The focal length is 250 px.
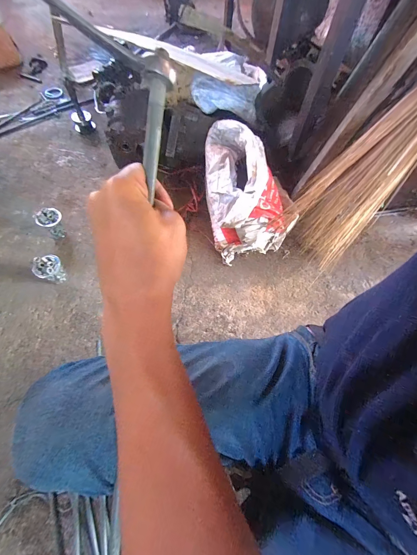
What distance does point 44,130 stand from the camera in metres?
1.118

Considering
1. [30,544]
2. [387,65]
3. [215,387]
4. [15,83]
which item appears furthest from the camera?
[15,83]

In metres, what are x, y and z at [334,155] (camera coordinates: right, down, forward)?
(0.382, -0.370, 0.757)

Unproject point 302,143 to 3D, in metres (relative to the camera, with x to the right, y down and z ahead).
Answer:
(0.363, -0.517, 0.966)

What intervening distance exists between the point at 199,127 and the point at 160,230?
866mm

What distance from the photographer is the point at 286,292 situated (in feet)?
2.676

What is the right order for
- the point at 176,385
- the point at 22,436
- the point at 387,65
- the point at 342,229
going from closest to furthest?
the point at 176,385 → the point at 22,436 → the point at 387,65 → the point at 342,229

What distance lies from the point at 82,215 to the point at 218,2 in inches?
70.32

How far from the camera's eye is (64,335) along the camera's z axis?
0.733m

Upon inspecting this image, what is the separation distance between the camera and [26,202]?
93.4 cm

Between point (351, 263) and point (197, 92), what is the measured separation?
0.844 meters

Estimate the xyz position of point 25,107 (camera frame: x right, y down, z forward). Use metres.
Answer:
(-0.867, -0.809, 1.189)

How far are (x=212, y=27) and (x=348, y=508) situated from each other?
229.7cm

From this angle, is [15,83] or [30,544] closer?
[30,544]

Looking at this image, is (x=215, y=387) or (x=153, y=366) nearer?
(x=153, y=366)

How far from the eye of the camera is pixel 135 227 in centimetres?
17.3

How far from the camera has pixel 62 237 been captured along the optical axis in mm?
871

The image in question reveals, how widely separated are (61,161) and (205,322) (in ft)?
2.959

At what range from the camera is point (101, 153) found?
1072mm

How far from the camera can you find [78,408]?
0.228 metres

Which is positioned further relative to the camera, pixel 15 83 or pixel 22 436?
pixel 15 83

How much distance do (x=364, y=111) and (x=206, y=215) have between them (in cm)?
54.2

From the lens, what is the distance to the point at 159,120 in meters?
0.198
